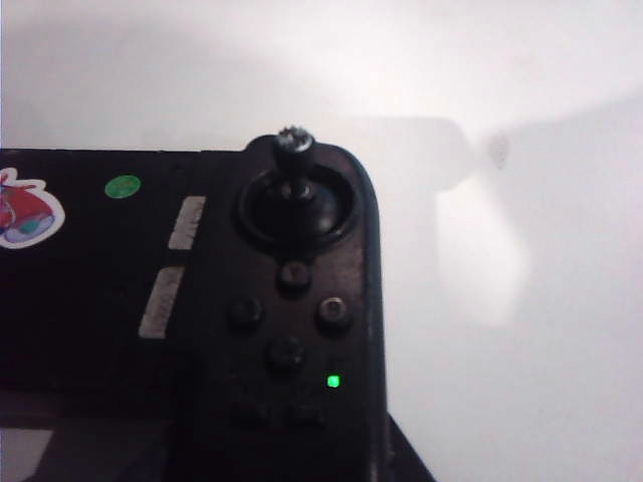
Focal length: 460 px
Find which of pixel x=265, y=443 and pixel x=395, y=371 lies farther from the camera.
Pixel x=395, y=371
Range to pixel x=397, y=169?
0.166 meters
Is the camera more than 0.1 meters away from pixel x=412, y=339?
Yes
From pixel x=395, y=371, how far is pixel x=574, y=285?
0.062 meters
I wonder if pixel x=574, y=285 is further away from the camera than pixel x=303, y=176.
Yes
